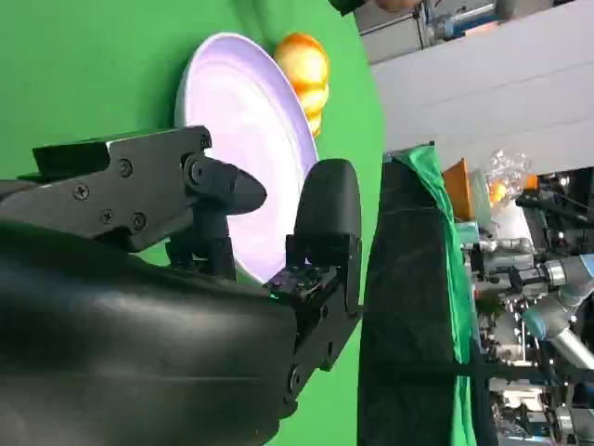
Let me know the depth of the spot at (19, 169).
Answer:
The camera sees the spot at (19, 169) at a depth of 13.4 cm.
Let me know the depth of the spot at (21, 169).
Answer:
The camera sees the spot at (21, 169) at a depth of 13.5 cm.
